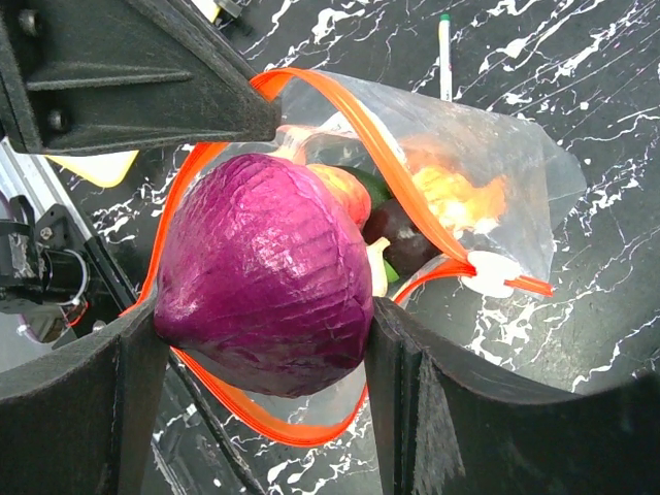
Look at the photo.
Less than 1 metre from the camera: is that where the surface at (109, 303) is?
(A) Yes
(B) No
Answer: A
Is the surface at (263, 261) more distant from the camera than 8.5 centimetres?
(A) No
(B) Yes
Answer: B
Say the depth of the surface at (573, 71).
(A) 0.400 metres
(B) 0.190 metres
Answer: A
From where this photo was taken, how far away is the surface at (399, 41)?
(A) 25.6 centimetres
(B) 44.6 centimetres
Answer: B
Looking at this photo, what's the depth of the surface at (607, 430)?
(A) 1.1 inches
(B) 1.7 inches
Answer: B
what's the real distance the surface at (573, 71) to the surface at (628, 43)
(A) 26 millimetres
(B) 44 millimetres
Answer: B
